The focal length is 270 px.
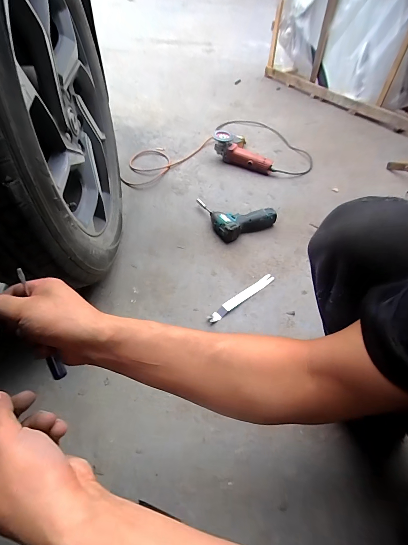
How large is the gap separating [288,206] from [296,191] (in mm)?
131

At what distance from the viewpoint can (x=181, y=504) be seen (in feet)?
1.470

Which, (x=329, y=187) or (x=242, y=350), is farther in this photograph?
(x=329, y=187)

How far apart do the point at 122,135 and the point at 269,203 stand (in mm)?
782

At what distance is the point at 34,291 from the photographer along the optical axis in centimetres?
26.7

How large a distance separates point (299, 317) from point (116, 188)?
2.124 feet

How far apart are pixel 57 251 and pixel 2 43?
0.252 m

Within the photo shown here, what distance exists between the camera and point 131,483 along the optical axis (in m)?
0.462

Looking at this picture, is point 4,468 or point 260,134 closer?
point 4,468

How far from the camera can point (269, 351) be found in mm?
277

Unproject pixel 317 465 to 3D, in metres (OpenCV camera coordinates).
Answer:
(0.207, 0.353, 0.490)

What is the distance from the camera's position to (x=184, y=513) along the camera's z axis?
1.445ft

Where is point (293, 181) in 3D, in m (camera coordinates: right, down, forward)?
(0.373, -0.378, 1.112)

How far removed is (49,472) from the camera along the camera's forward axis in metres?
0.187

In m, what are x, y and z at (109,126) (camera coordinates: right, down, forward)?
(-0.290, -0.446, 0.823)

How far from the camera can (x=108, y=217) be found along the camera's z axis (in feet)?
2.423

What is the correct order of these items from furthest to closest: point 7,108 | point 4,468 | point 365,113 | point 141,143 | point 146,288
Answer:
1. point 365,113
2. point 141,143
3. point 146,288
4. point 7,108
5. point 4,468

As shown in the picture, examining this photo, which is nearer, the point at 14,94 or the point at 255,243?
the point at 14,94

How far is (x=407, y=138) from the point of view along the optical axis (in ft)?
4.598

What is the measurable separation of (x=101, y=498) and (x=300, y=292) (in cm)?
65.4

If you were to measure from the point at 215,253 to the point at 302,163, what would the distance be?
27.57 inches

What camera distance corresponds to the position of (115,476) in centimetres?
46.5

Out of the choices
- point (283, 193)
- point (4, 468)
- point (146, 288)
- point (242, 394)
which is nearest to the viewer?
point (4, 468)
